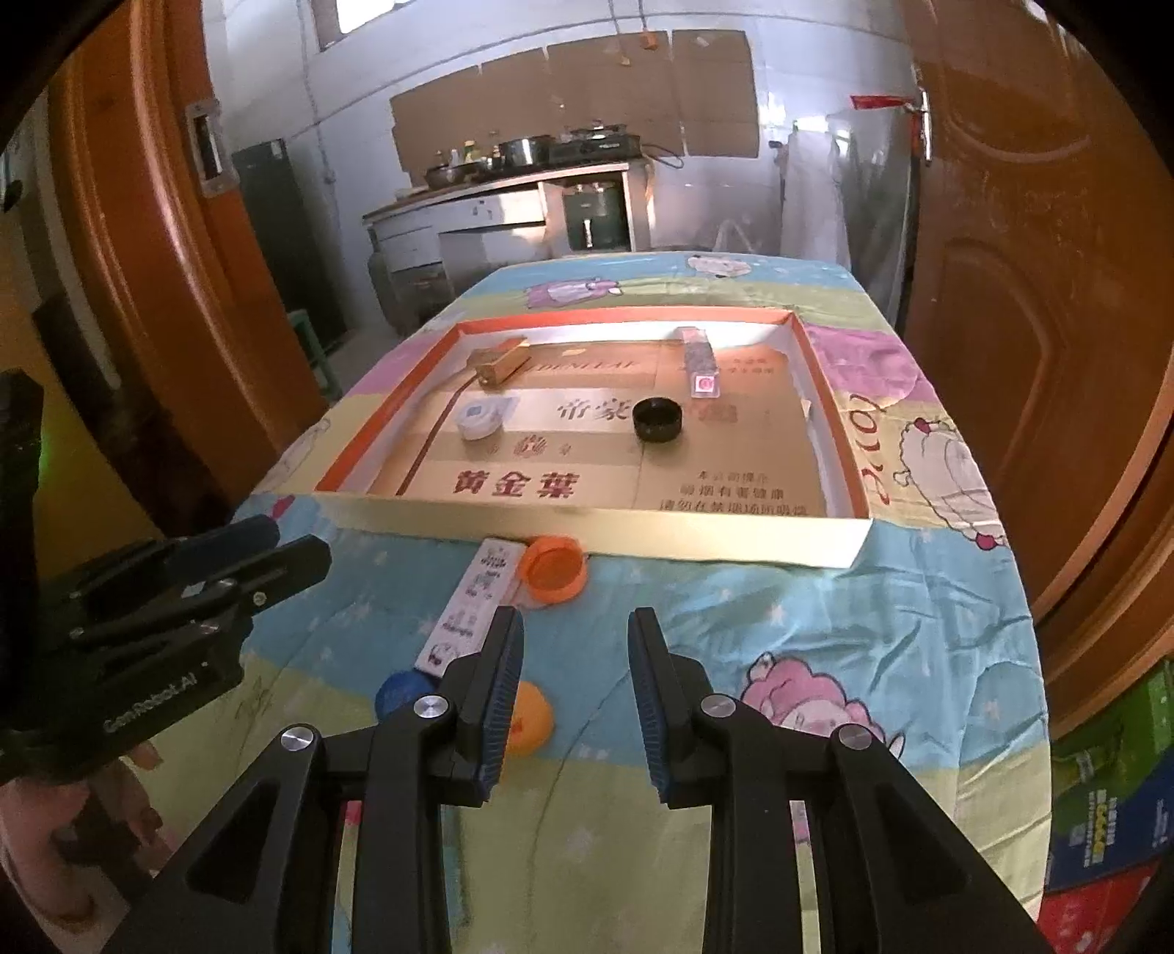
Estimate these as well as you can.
the orange plastic lid near (555, 571) span across (metres)	0.034
depth of the flat white printed packet near (470, 610) (metres)	0.196
